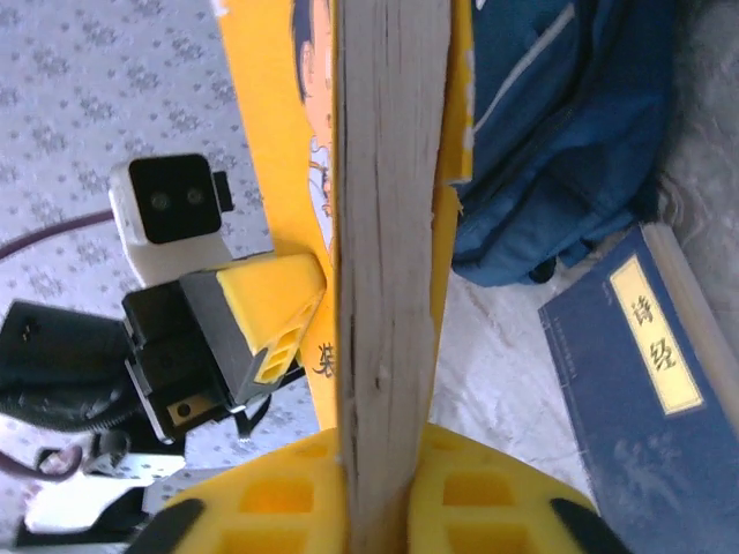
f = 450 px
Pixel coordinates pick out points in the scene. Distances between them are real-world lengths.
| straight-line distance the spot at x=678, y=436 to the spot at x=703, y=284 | 9.0 cm |
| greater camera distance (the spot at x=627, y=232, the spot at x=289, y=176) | the spot at x=627, y=232 |
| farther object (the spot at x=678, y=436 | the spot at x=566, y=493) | the spot at x=678, y=436 |
